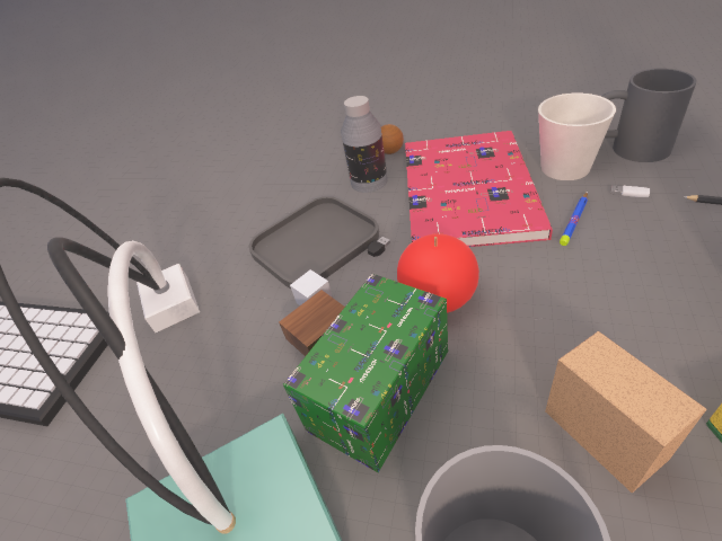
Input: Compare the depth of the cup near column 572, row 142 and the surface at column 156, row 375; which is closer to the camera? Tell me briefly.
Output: Closer: the surface at column 156, row 375
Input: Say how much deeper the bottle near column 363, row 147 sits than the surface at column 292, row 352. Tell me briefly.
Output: Approximately 128 mm.
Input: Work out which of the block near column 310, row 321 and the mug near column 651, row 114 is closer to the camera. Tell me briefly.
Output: The block, I think.
